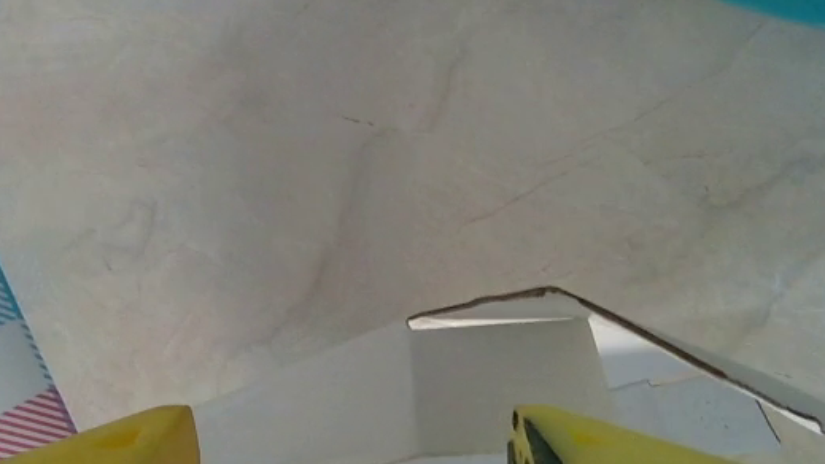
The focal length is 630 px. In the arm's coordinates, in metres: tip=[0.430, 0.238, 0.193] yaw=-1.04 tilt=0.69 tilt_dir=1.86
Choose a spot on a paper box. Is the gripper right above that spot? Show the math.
Paper box: pixel (360, 458)
Where the gripper would land: (476, 332)
Error right in the image ~ -0.011 m
Error up in the image ~ -0.020 m
Image right, in the arm's axes = (cos(yaw), sin(yaw)) = (cos(-1.04), sin(-1.04)) = (0.506, -0.862)
Image up, in the arm's axes = (-sin(yaw), cos(yaw)) = (0.862, 0.506)
Move = error right * image right + error up * image up = -0.011 * (0.506, -0.862) + (-0.020) * (0.862, 0.506) = (-0.023, -0.001) m
Goal = tip + move = (0.430, 0.238) + (-0.023, -0.001) = (0.407, 0.237) m
Length of the move = sqrt((-0.023)**2 + (-0.001)**2) = 0.023 m
Lined up (within 0.02 m)? 0.023 >= 0.02, so no
